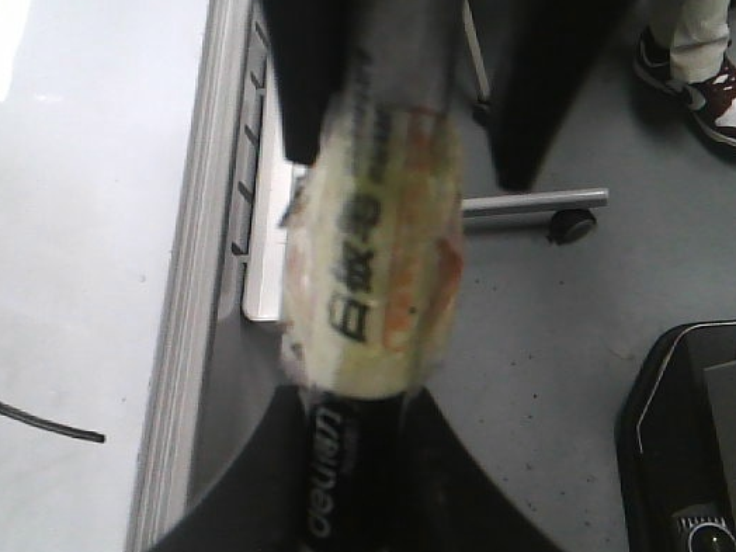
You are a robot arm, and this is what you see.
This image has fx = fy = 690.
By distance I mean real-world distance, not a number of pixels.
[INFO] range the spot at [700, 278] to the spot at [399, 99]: 106.2 centimeters
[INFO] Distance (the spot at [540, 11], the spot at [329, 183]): 3.1 centimeters
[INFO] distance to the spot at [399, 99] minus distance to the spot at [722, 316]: -92.5 centimeters
